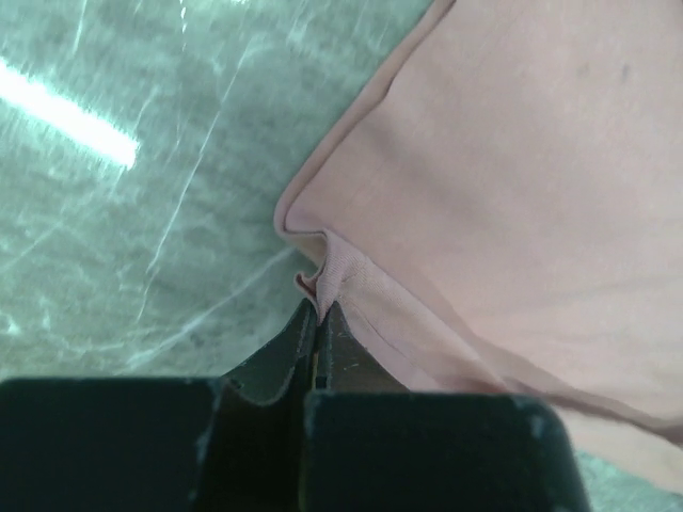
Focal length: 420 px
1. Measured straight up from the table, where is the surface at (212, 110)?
0.0 centimetres
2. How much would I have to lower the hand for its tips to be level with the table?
4.2 centimetres
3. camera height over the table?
16.3 centimetres
